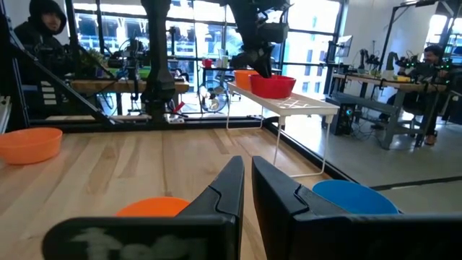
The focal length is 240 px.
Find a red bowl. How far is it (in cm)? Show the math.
Position in the image: (273, 87)
Endpoints: (251, 87), (293, 87)
Apparent size = 293 − 251 = 42 px
True size ≈ 10.4 cm
Distance from the camera = focal length × true size / apparent size = 240 × 10.4 / 42 = 59.4 cm
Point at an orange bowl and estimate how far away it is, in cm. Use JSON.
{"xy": [29, 145], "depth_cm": 48.2}
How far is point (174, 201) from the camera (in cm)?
32.8
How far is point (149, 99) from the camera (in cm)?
71.6
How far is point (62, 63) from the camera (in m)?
1.64
